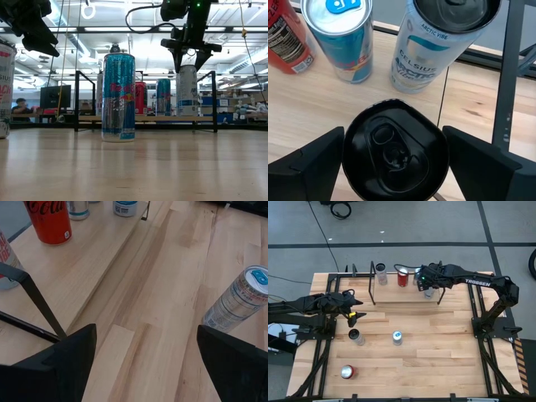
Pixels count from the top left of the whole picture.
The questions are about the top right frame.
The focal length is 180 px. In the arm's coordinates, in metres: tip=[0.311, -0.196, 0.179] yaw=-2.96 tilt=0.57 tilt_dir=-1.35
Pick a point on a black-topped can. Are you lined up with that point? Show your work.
Black-topped can: pixel (393, 147)
Spot straight below the gripper: (395, 132)
Gap right in the image: about -0.003 m
Gap up in the image: about -0.009 m
Image right, in the arm's axes = (cos(yaw), sin(yaw)) = (cos(-2.96), sin(-2.96)) = (-0.984, -0.181)
Image up, in the arm's axes = (-sin(yaw), cos(yaw)) = (0.181, -0.984)
Move = gap right * image right + gap up * image up = -0.003 * (-0.984, -0.181) + (-0.009) * (0.181, -0.984) = (0.001, 0.009) m
New position = tip + move = (0.311, -0.196) + (0.001, 0.009) = (0.312, -0.187) m
Distance to move = sqrt(0.001^2 + 0.009^2) = 0.009 m
Lined up (within 0.02 m)? 0.009 < 0.02, so yes
